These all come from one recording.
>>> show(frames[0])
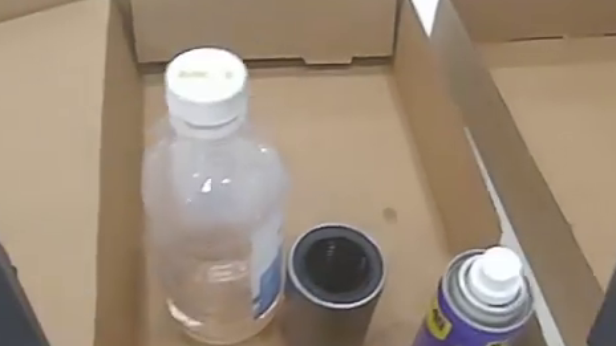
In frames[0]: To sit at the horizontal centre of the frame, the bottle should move right.
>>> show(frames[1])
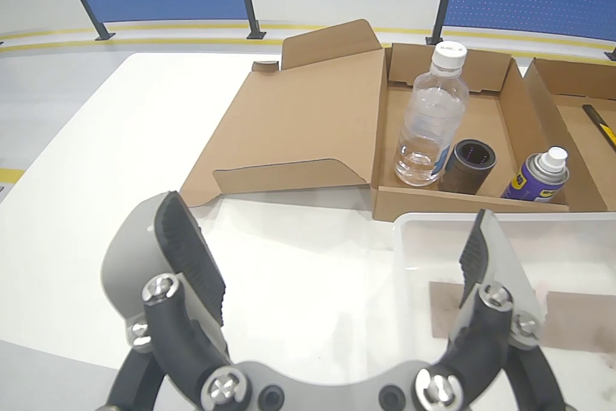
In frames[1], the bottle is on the right.
